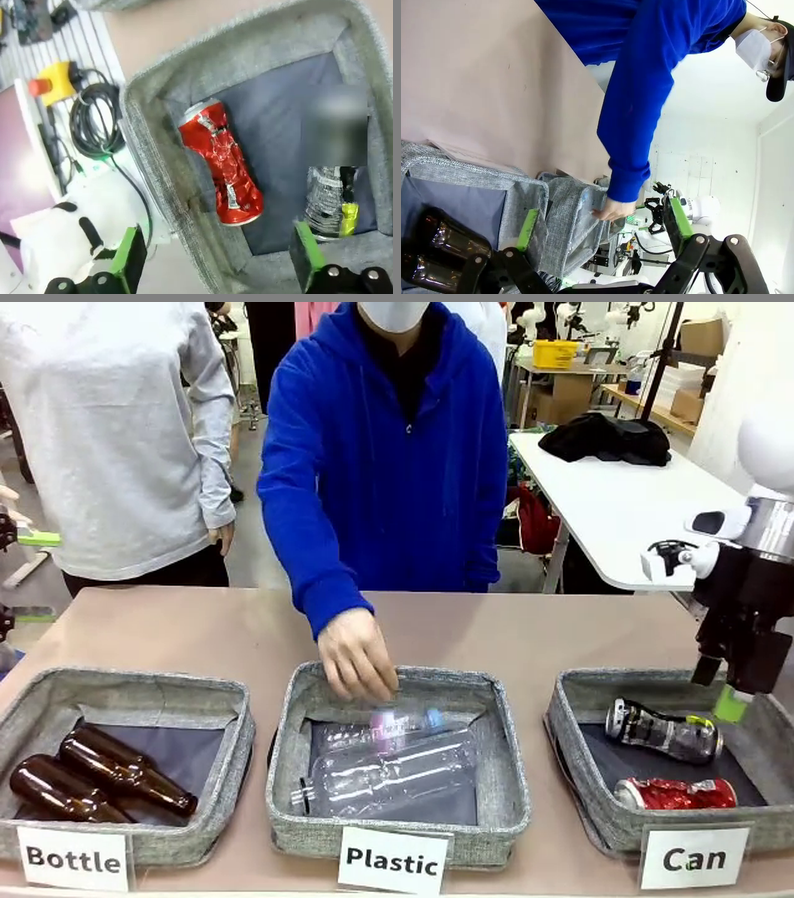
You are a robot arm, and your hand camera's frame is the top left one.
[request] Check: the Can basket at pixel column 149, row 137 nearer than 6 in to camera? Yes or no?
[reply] no
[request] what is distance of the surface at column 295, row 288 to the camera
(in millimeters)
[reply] 266
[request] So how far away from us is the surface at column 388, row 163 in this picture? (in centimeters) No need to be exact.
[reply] 23
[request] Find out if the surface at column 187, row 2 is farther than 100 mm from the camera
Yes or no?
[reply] yes
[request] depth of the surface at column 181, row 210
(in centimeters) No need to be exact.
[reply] 26
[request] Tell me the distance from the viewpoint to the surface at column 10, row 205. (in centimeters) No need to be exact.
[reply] 59
